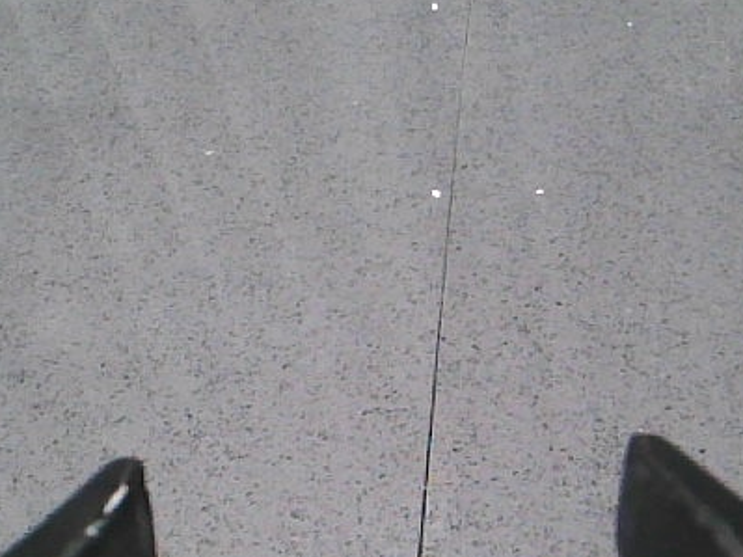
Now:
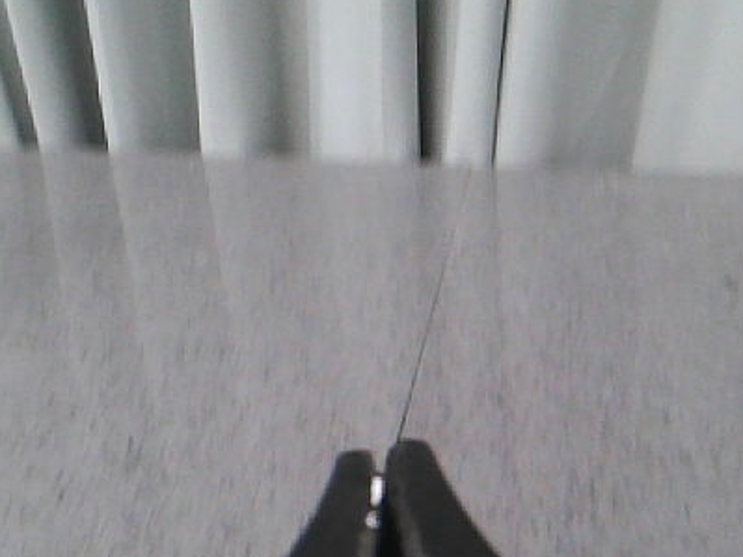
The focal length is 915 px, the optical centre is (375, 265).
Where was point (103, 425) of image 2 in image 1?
[153, 394]
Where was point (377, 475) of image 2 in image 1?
on the gripper
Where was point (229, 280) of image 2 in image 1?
[238, 181]
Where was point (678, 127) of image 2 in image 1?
out of view
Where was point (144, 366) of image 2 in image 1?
[176, 312]
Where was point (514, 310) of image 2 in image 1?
[526, 203]
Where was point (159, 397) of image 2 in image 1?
[197, 354]
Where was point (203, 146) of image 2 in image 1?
out of view
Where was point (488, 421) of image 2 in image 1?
[507, 362]
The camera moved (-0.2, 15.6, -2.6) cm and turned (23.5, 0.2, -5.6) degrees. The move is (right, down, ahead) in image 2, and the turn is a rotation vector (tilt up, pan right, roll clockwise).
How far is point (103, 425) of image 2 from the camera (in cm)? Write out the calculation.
Same point in image 1: (153, 394)
Lens distortion: small
Corrected for the turn = (153, 394) rotated by (-23.5, -0.2, 5.6) degrees = (81, 798)
Parallax in y = 798 - 425 = 373 px
Pixels from centre = 798 - 265 = 533 px
Depth = (focal length * move down - pixels from centre * move ahead) / parallax = (915 * 15.6 - 533 * (-2.6)) / 373 = (14274 - (-1385.8)) / 373 = 15659.8 / 373 = 42.0 cm
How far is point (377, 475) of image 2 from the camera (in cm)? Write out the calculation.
Same point in image 1: it moves with the camera, so can't triangulate
Depth ≈ 10.7 cm
